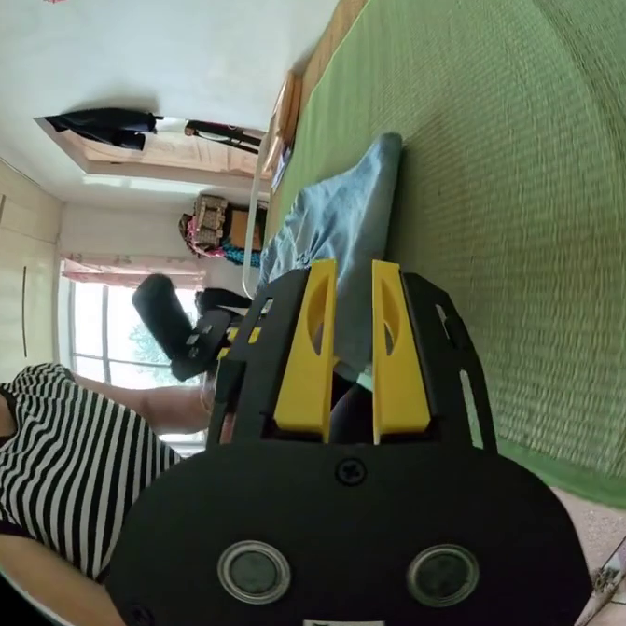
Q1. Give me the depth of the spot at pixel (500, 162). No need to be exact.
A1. 15 cm

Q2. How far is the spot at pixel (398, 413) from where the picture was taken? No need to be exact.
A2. 7 cm

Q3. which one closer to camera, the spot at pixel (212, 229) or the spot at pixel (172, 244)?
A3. the spot at pixel (212, 229)

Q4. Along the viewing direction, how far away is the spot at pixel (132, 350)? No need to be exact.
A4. 362 cm

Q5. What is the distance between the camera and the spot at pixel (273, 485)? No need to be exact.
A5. 5 cm

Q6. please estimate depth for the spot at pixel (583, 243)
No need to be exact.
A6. 10 cm

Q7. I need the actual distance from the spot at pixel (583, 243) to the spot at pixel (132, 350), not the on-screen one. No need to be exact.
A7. 464 cm

